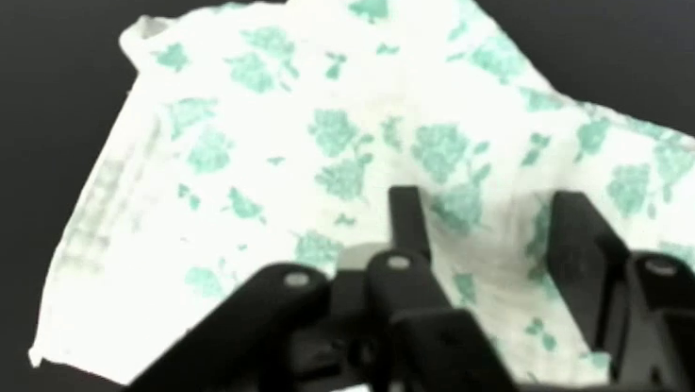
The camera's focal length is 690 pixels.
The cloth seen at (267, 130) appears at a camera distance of 0.168 m.
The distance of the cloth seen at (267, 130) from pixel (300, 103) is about 0.010 m.
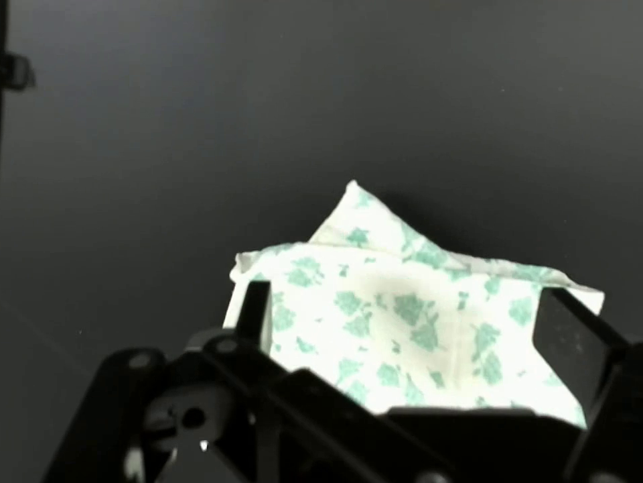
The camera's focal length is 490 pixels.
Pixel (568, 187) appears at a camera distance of 0.236 m.
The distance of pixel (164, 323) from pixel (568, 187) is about 0.223 m.
